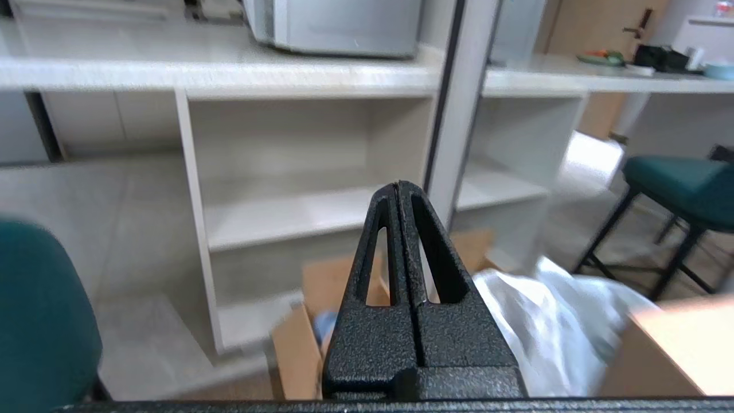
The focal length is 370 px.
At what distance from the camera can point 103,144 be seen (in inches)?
86.87

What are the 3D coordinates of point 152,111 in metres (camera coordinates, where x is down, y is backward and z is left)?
(-0.581, -2.219, 1.299)

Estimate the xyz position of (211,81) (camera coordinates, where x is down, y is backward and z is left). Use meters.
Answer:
(-0.235, -0.683, 0.290)

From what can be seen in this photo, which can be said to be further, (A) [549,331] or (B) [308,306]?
(B) [308,306]

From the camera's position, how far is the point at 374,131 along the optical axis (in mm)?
1222

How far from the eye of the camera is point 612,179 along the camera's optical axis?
8.696 ft

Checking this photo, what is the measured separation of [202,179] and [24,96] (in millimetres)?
1553

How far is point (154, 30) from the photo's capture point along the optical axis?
0.972m

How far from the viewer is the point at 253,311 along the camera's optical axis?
1135 millimetres

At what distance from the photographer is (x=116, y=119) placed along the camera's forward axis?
2.165 m

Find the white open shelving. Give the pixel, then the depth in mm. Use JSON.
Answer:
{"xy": [297, 213], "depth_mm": 1002}

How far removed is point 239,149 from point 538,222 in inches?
42.66

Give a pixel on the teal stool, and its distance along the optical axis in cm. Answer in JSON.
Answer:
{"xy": [39, 315], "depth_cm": 33.6}

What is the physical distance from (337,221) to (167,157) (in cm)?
173.4

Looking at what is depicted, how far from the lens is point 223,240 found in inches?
34.13

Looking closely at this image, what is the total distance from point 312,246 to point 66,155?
5.866 ft

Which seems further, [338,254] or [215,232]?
[338,254]

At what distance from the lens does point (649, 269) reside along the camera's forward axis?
70.37 inches
